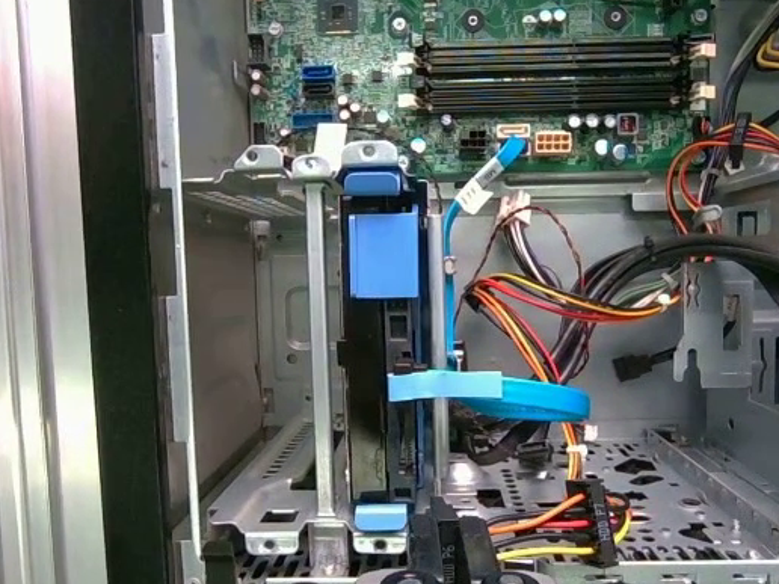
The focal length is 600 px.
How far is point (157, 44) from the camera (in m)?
0.17
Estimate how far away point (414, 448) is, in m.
0.20
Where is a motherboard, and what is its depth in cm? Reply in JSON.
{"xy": [452, 47], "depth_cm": 31.0}
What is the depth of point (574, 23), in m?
0.31
